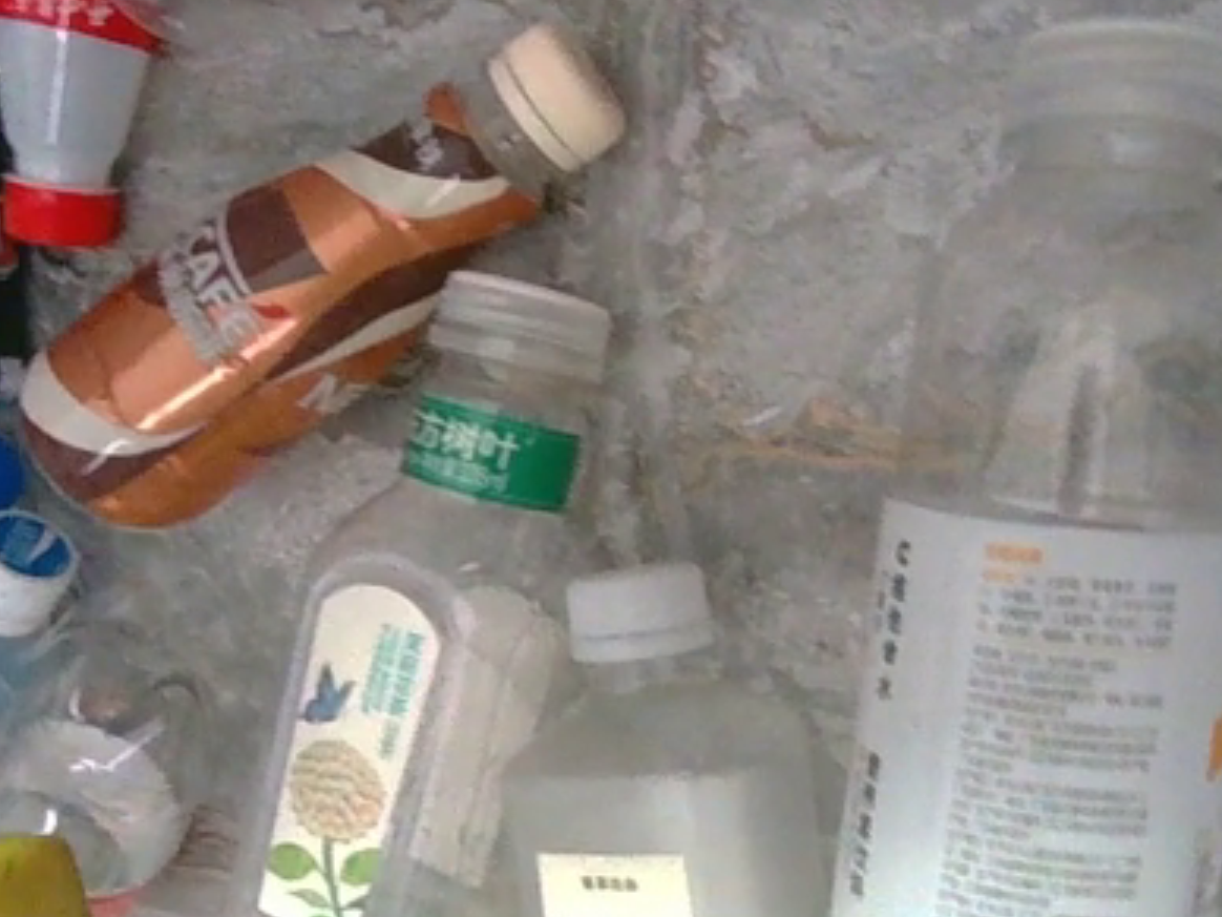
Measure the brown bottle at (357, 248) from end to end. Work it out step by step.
Actual size ~ 16.4 cm
Opposite edges: (52, 479), (592, 71)
Size in the image = sqrt((592 - 52)**2 + (479 - 71)**2) = 677 px
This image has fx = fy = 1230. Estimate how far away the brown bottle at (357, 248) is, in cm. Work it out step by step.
Depth = focal length * actual size / size in the image = 1230 * 16.4 / 677 = 29.8 cm
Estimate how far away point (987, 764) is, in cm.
19.8
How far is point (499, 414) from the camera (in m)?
0.272
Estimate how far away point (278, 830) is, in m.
0.268
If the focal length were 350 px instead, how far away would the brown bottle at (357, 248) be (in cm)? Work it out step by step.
Depth = focal length * actual size / size in the image = 350 * 16.4 / 677 = 8.5 cm
